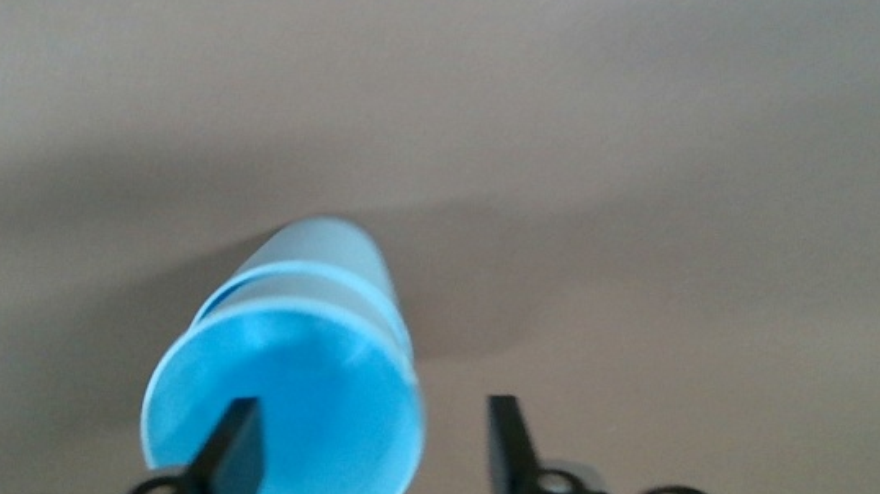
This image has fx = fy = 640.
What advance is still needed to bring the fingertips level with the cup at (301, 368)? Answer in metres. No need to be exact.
0.07 metres.
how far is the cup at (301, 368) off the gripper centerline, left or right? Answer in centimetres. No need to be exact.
3 centimetres left.
